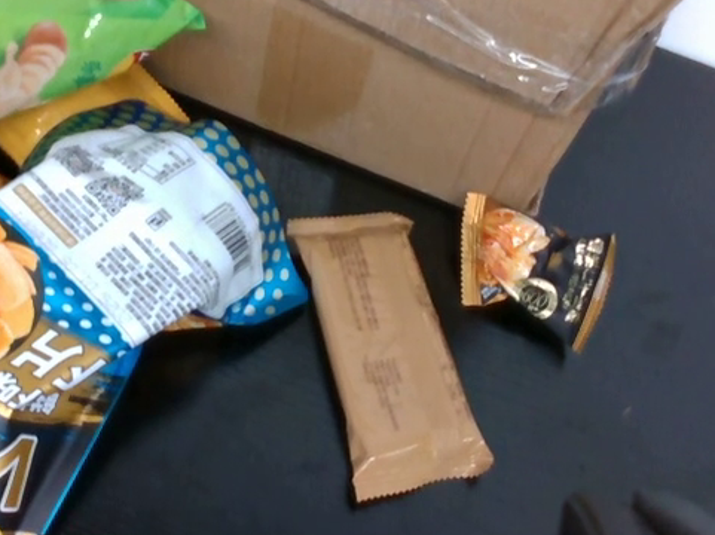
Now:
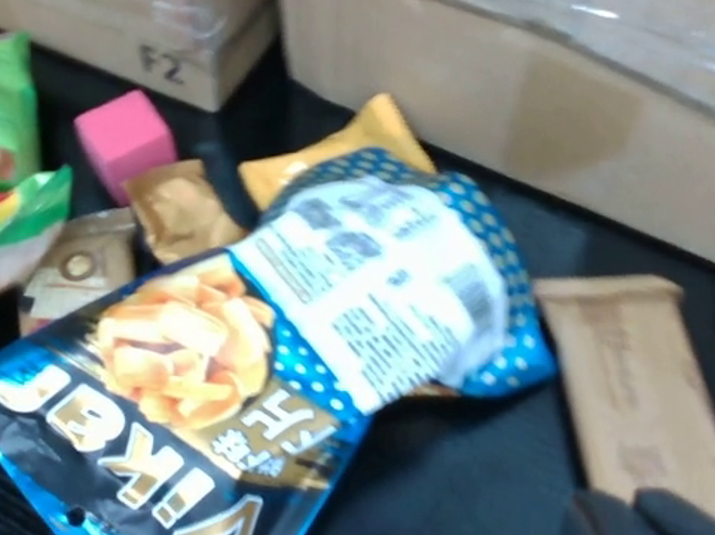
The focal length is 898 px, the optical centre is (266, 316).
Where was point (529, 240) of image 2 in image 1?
[286, 186]
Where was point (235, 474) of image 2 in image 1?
[7, 414]
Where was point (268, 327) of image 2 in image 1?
[32, 271]
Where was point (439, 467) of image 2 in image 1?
[209, 396]
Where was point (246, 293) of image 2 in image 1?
[8, 238]
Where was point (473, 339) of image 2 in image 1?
[232, 272]
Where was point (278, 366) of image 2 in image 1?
[46, 307]
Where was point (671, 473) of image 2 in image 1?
[406, 380]
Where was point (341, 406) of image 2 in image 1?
[109, 340]
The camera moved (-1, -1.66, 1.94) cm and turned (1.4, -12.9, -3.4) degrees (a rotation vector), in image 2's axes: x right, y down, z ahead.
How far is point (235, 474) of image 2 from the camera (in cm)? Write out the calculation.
Same point in image 1: (7, 414)
Lens distortion: small
Corrected for the turn = (7, 414) rotated by (-1.4, 12.9, 3.4) degrees = (210, 423)
Shift in y = 423 - 474 = -51 px
Pixels from centre = 423 - 316 = 107 px
Depth = (focal length * move down - pixels from centre * move ahead) / shift = (898 * (-1.66) - 107 * 1.94) / (-51) = (-1490.68 - 207.58) / (-51) = -1698.26 / (-51) = 33.3 cm
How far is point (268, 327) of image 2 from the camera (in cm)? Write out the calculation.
Same point in image 1: (32, 271)
Lens distortion: small
Corrected for the turn = (32, 271) rotated by (-1.4, 12.9, 3.4) degrees = (242, 287)
Shift in y = 287 - 327 = -40 px
Pixels from centre = 287 - 316 = -29 px
Depth = (focal length * move down - pixels from centre * move ahead) / shift = (898 * (-1.66) - (-29) * 1.94) / (-40) = (-1490.68 - (-56.26)) / (-40) = -1434.42 / (-40) = 35.9 cm
